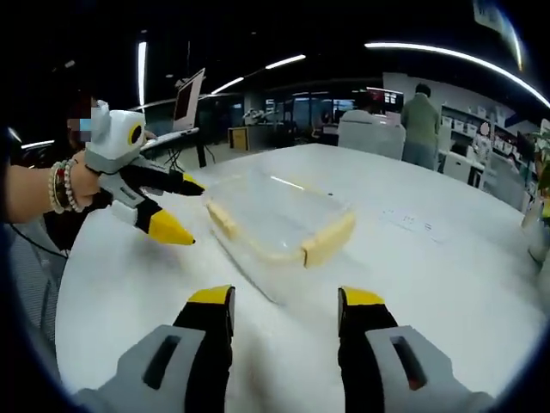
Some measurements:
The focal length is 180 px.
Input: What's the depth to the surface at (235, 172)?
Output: approximately 21.5 inches
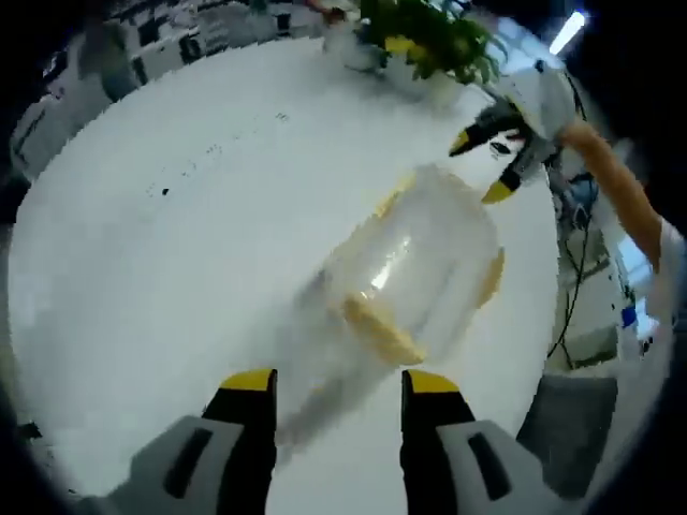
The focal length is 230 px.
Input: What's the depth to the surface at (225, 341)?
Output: approximately 6.6 inches
